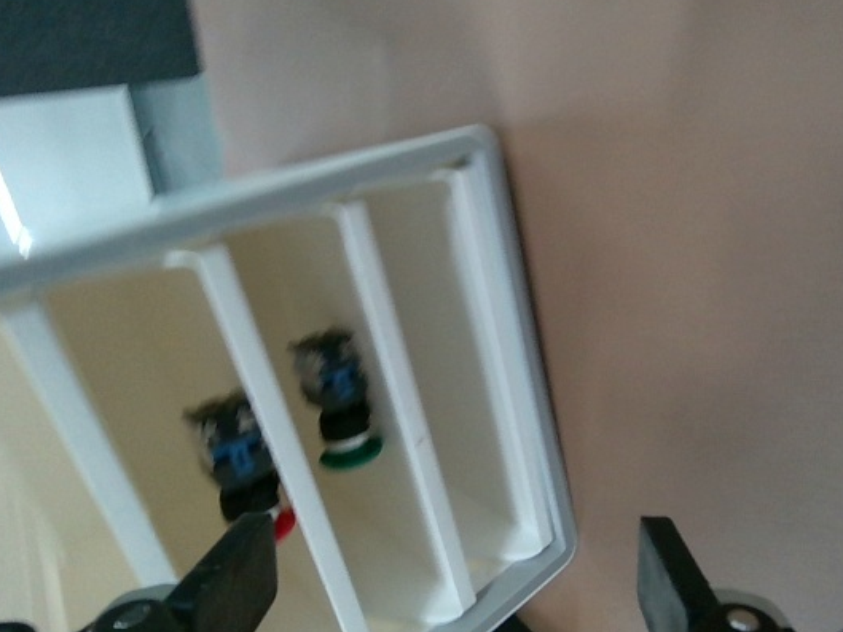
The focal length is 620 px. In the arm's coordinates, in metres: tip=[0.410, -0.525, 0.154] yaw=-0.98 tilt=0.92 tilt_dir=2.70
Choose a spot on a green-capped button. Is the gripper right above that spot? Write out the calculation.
Green-capped button: at (338, 400)
Spot straight below the gripper: (758, 336)
Offset right in the picture ≈ -0.180 m
Offset up in the picture ≈ -0.076 m
Picture right, in the arm's axes = (cos(yaw), sin(yaw)) = (cos(-0.98), sin(-0.98)) = (0.557, -0.830)
Picture up, in the arm's axes = (-sin(yaw), cos(yaw)) = (0.830, 0.557)
Move = offset right × picture right + offset up × picture up = -0.180 × (0.557, -0.830) + (-0.076) × (0.830, 0.557) = (-0.163, 0.107) m
New position = tip + move = (0.410, -0.525) + (-0.163, 0.107) = (0.247, -0.418) m
Length of the move = √((-0.163)² + 0.107²) = 0.195 m
Lined up (within 0.02 m)? 0.195 ≥ 0.02, so no
